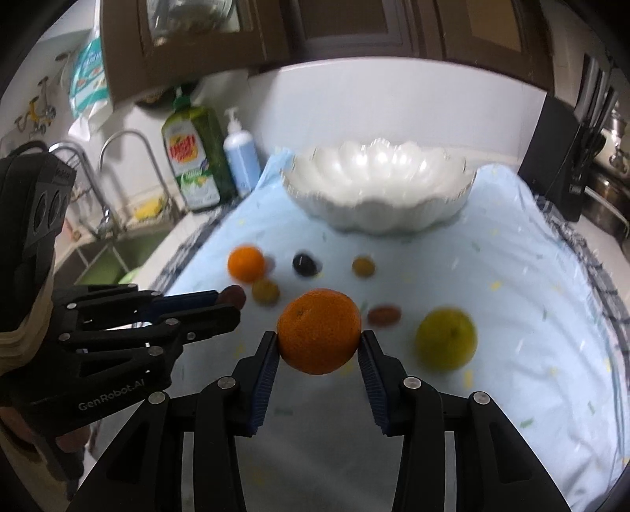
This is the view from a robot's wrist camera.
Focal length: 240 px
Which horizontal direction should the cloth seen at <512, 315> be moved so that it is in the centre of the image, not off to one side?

Left

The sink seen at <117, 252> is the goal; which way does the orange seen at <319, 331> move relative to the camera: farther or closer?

Farther

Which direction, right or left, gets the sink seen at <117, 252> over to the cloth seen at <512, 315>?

Right

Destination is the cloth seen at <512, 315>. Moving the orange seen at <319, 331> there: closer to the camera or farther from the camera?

Farther

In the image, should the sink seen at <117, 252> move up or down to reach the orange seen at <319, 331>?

Down

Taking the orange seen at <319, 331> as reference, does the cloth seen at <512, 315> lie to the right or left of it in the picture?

Right

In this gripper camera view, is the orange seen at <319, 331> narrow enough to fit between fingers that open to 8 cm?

Yes

